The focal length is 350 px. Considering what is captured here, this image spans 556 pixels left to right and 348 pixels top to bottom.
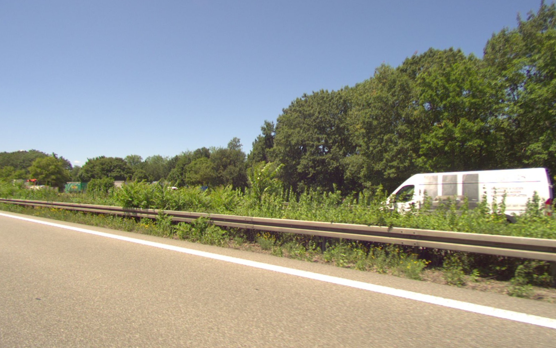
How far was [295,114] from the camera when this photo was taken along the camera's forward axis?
188ft

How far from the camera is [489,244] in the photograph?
17.7 ft

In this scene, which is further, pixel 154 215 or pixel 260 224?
pixel 154 215

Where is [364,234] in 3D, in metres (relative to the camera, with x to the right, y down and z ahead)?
(1.67, 1.13, 6.69)

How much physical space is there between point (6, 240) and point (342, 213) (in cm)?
929

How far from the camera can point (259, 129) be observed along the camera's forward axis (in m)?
71.3

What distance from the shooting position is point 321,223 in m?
7.33

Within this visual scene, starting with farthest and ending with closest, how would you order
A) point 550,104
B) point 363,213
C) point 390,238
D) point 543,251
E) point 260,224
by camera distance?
point 550,104
point 260,224
point 363,213
point 390,238
point 543,251

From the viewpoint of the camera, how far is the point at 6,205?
22.7 m

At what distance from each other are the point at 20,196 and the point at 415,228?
26.0 meters

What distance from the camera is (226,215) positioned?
916 cm

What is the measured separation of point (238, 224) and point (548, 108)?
39221 mm

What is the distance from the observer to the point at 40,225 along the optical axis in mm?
13358

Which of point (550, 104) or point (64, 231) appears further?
point (550, 104)

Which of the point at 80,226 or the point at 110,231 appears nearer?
the point at 110,231

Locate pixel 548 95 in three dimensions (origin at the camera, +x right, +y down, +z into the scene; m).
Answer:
(21.59, -6.08, 28.46)

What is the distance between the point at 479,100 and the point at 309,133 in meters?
22.6

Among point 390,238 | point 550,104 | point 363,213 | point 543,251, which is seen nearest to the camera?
point 543,251

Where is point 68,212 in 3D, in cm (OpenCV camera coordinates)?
(-1028, 184, 1667)

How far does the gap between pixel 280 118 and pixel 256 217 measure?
55.6 meters

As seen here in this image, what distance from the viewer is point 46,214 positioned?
17.6 meters

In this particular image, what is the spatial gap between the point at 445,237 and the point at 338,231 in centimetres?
201

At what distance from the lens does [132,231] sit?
11.5 metres
